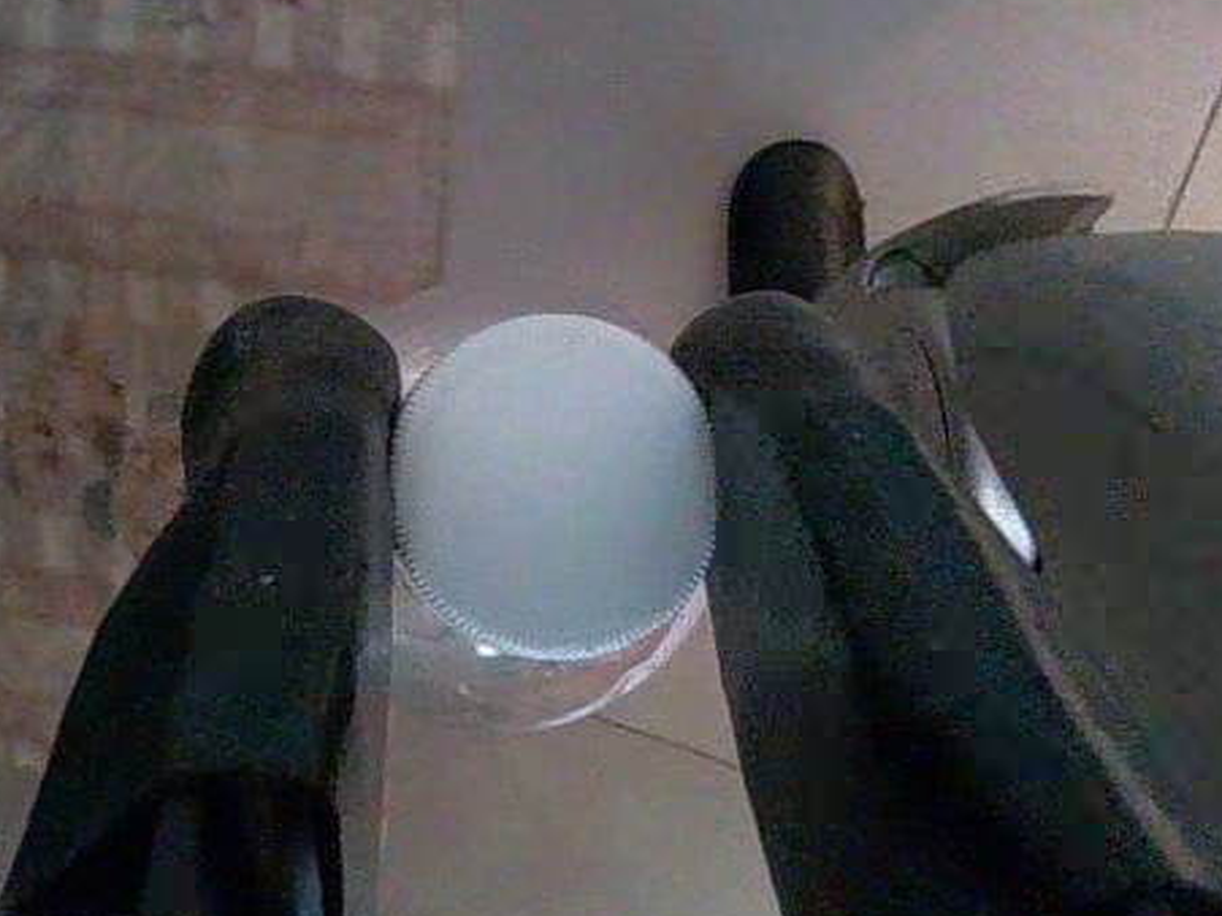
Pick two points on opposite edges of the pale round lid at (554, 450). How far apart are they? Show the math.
Physical span: about 2.8 cm
Edge pixels: (554, 315), (554, 659)
Span in pixels = 659 - 315 = 344 px
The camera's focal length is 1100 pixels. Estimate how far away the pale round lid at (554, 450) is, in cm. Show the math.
Depth = focal length * physical span / span in pixels = 1100 * 2.8 / 344 = 9.0 cm
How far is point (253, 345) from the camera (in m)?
0.094
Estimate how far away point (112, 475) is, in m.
0.732
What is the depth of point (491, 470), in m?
0.090
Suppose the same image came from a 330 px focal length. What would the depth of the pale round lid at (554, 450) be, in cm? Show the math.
Depth = focal length * physical span / span in pixels = 330 * 2.8 / 344 = 2.7 cm
